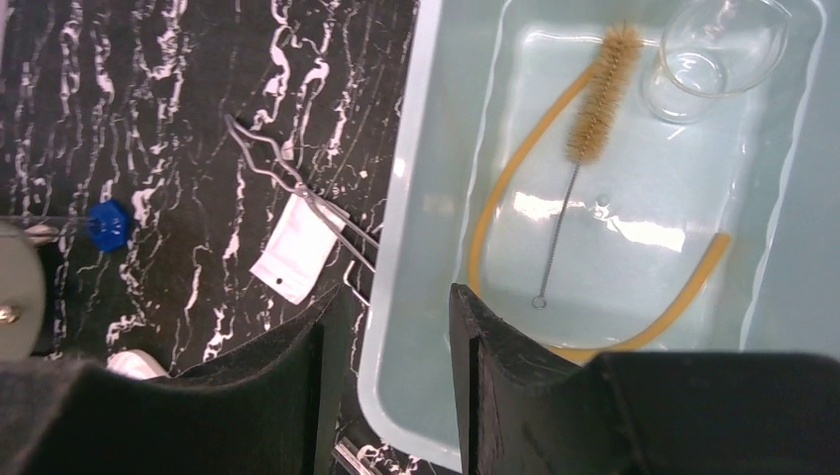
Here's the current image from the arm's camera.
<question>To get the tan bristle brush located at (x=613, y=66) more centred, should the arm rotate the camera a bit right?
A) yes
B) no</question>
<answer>A) yes</answer>
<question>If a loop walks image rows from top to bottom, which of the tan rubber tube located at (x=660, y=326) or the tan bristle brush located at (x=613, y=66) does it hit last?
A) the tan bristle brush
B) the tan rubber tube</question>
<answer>B) the tan rubber tube</answer>
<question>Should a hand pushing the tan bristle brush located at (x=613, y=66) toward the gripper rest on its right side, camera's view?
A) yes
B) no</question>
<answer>A) yes</answer>
